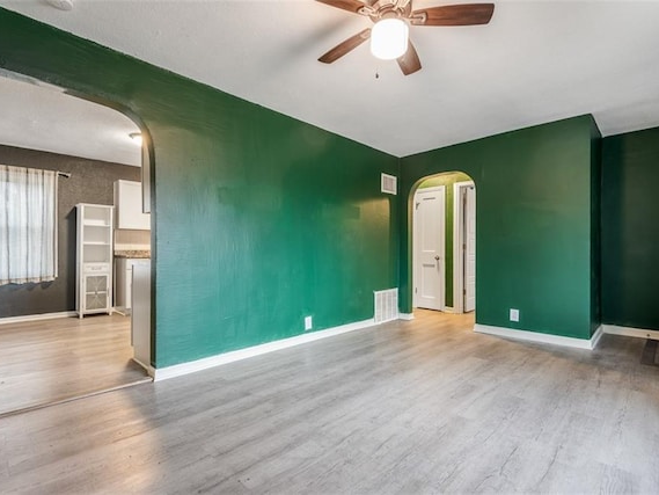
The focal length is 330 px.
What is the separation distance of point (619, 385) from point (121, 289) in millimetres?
6480

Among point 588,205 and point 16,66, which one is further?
point 588,205

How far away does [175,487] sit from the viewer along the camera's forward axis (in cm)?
142

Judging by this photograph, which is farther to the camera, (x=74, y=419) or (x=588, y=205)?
(x=588, y=205)

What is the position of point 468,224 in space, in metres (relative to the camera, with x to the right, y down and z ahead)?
(2.30, -0.38, 5.37)

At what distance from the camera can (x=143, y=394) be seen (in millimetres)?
2352

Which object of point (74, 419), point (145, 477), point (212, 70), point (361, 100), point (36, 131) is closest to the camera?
point (145, 477)

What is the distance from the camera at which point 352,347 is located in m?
3.49

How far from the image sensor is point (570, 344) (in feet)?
11.3

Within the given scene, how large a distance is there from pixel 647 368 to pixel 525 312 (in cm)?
112

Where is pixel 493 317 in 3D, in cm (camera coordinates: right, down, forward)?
(203, 86, 400)

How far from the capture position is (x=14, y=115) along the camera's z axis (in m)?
3.63

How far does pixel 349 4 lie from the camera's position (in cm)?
170

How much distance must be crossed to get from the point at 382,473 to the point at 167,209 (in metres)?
2.35

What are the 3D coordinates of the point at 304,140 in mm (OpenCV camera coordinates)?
(-281, -1193, 3688)

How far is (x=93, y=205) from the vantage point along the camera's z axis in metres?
5.30

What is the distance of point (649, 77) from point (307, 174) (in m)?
3.13

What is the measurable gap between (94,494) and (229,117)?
2.78 meters

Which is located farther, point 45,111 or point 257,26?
point 45,111

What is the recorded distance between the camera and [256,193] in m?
3.25

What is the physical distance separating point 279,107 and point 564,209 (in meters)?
3.20

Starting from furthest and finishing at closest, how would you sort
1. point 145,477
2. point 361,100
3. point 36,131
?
point 36,131 → point 361,100 → point 145,477

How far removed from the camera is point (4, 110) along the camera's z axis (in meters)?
3.51
